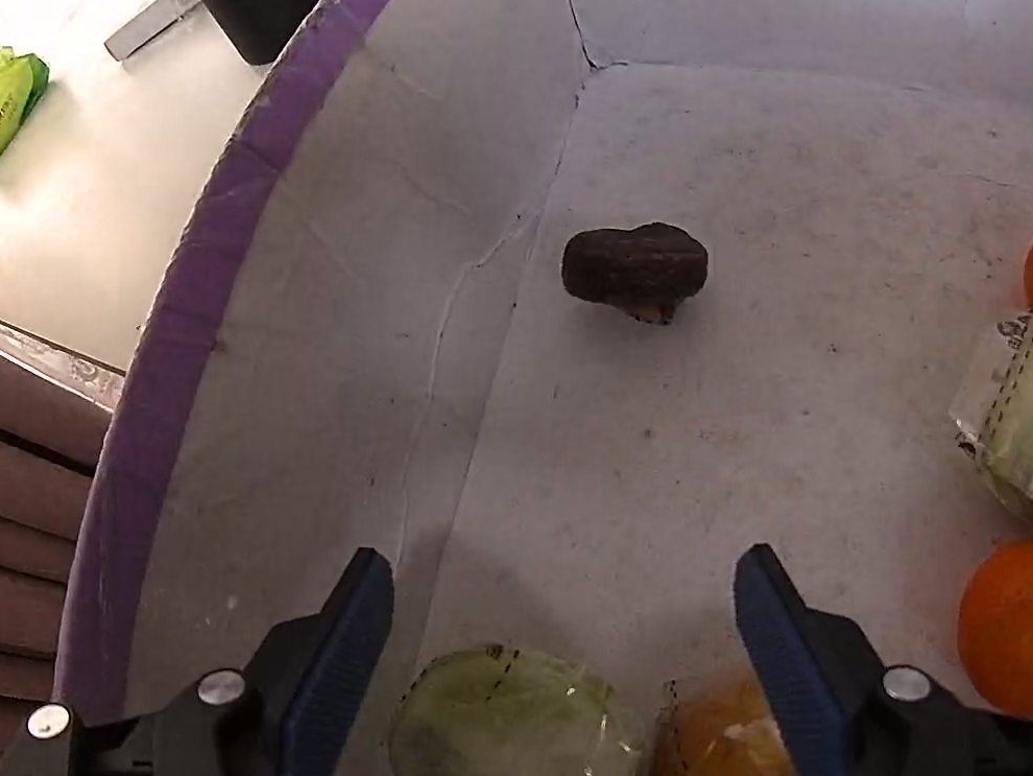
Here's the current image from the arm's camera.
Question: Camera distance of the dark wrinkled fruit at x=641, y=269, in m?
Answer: I'd say 0.177 meters.

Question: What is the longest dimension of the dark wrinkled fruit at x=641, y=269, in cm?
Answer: It comes to about 4.1 centimeters.

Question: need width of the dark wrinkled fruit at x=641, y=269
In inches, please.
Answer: 1.0 inches wide.

